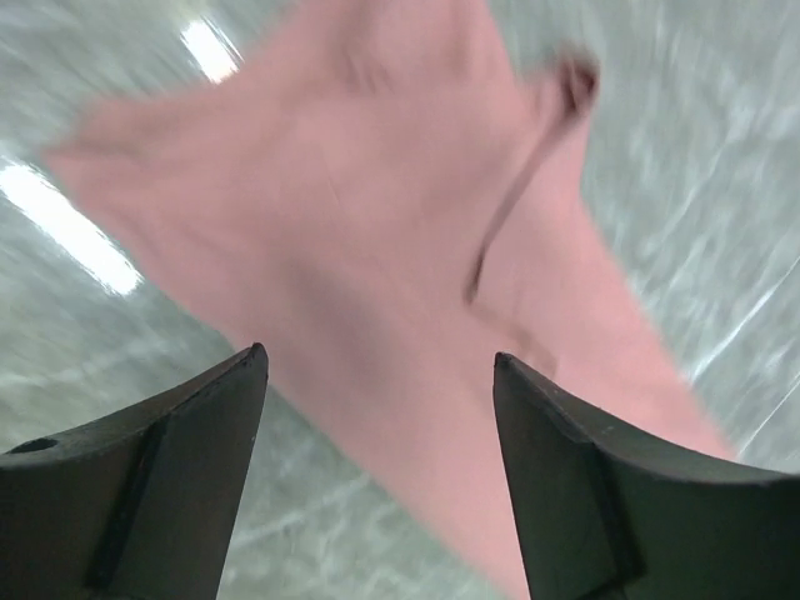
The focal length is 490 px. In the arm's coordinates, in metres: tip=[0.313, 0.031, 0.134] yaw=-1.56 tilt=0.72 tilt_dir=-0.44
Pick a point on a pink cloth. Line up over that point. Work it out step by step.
Pink cloth: pixel (363, 206)
Going straight down, the gripper lands at: (304, 282)
Gap right in the image ≈ 0.031 m
Gap up in the image ≈ 0.040 m
Image right, in the arm's axes = (cos(yaw), sin(yaw)) = (cos(-1.56), sin(-1.56)) = (0.011, -1.000)
Image up, in the arm's axes = (-sin(yaw), cos(yaw)) = (1.000, 0.011)
Move = gap right · image right + gap up · image up = 0.031 · (0.011, -1.000) + 0.040 · (1.000, 0.011) = (0.040, -0.031) m
Target = tip + move = (0.313, 0.031) + (0.040, -0.031) = (0.353, 0.000) m
Length of the move = √(0.040² + (-0.031)²) = 0.051 m
Lined up before moving (within 0.02 m)? 0.051 ≥ 0.02, so no
